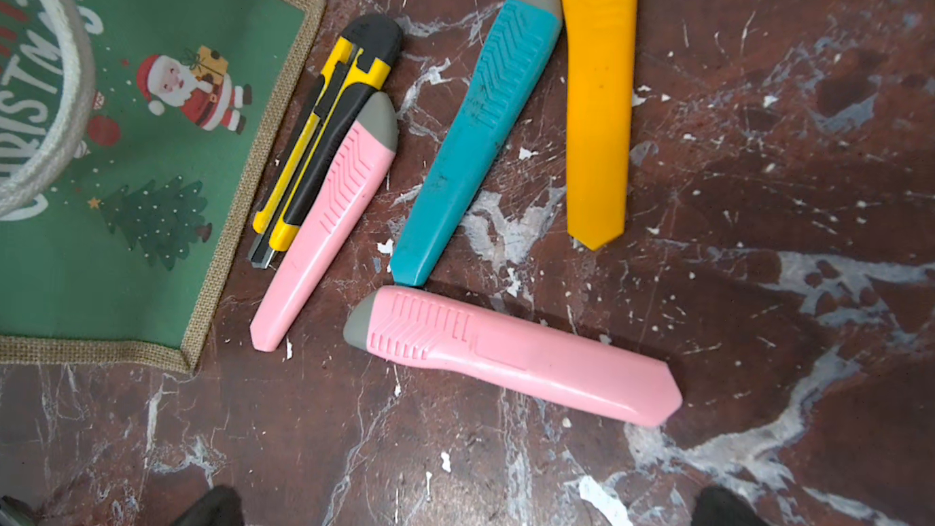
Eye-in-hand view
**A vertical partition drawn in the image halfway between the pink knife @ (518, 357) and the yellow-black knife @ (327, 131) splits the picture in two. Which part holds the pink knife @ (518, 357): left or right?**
right

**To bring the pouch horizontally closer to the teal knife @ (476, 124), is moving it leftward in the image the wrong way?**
yes

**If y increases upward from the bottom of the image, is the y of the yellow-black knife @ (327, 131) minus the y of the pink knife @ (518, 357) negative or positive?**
positive

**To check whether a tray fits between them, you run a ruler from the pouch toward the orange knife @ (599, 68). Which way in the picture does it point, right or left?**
right

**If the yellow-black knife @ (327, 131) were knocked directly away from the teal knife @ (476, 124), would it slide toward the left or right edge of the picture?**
left

